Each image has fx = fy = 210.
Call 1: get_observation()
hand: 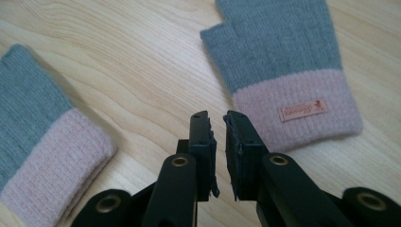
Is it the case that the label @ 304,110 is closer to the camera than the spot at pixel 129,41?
yes
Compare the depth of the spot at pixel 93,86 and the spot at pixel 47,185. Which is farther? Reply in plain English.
Between the spot at pixel 93,86 and the spot at pixel 47,185, the object deeper in the scene is the spot at pixel 93,86.
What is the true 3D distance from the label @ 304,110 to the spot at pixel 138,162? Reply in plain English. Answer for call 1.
The straight-line distance between the label @ 304,110 and the spot at pixel 138,162 is 13.1 cm.
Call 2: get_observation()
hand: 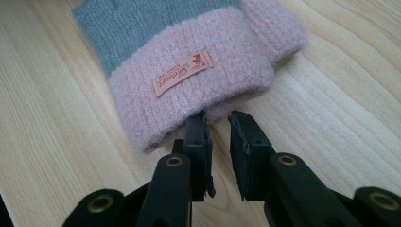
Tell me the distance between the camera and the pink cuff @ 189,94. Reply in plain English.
The pink cuff @ 189,94 has a depth from the camera of 10.6 cm.
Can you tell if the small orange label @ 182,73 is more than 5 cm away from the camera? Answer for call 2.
yes
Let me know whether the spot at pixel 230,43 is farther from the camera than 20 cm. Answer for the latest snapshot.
no
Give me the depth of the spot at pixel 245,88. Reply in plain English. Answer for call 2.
The camera is separated from the spot at pixel 245,88 by 10.4 cm.
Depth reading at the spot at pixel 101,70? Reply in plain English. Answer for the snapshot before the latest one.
The distance from the camera to the spot at pixel 101,70 comes out to 18.7 cm.
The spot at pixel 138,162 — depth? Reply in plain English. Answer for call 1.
The distance from the camera to the spot at pixel 138,162 is 16.2 cm.
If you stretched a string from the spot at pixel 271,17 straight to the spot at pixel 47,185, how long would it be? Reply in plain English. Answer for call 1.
distance from the spot at pixel 271,17 to the spot at pixel 47,185 is roughly 21.8 cm
